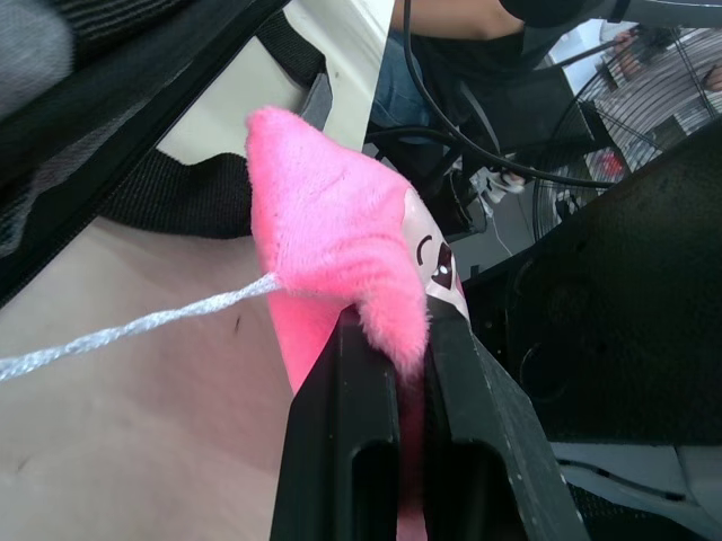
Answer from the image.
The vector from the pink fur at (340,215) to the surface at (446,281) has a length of 0.034m.
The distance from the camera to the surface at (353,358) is 0.066m.
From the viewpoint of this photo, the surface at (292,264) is 0.085m away.
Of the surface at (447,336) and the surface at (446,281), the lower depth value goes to the surface at (447,336).
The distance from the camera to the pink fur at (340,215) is 0.091m.
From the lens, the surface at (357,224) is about 0.089m away.
